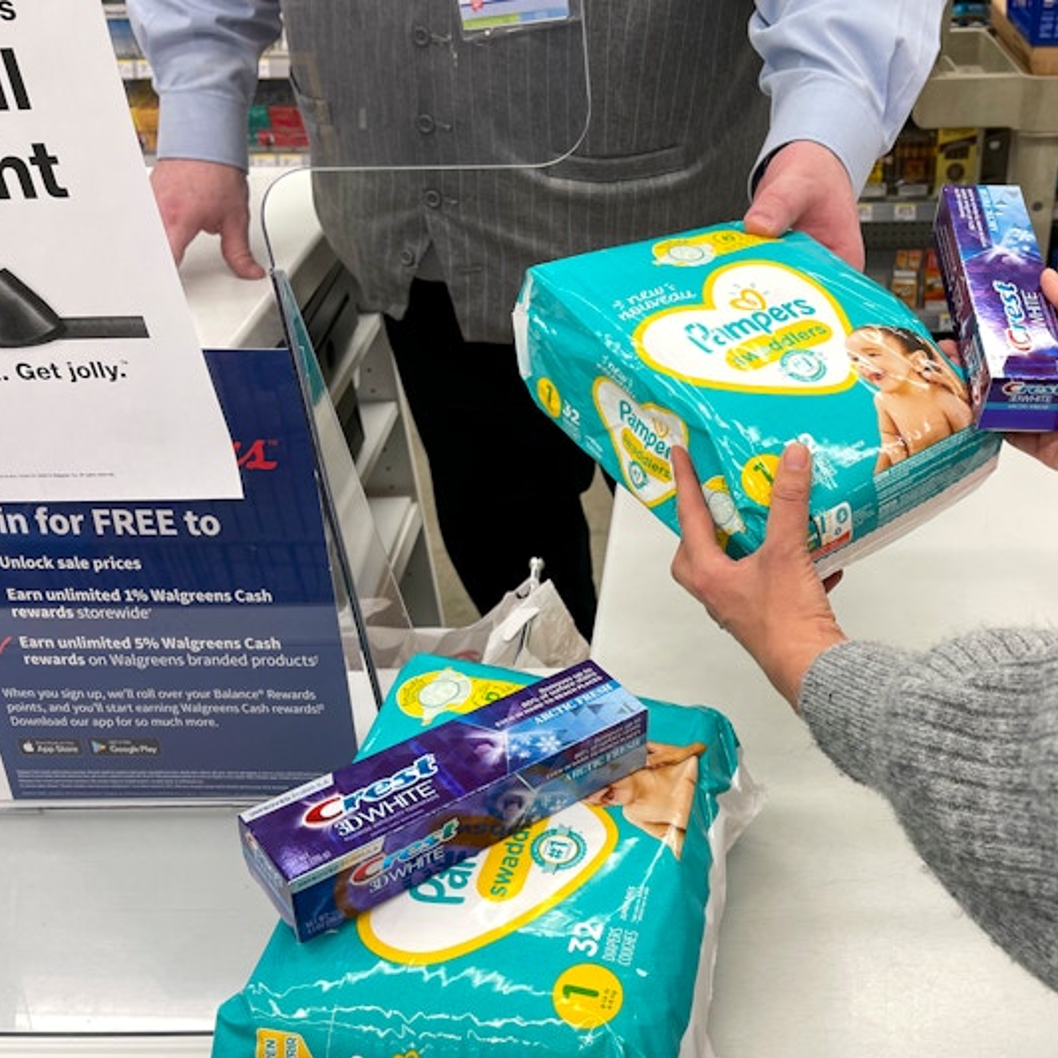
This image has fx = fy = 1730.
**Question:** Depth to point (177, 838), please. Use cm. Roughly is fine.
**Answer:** 89 cm

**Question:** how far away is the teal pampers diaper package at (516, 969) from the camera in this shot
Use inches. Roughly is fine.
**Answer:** 28 in

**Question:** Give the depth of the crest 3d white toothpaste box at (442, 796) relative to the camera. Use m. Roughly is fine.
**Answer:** 0.76 m

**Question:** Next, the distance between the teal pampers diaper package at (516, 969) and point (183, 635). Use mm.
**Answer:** 245 mm

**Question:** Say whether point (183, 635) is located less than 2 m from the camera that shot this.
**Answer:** yes

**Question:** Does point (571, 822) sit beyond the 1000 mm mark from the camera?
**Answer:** no

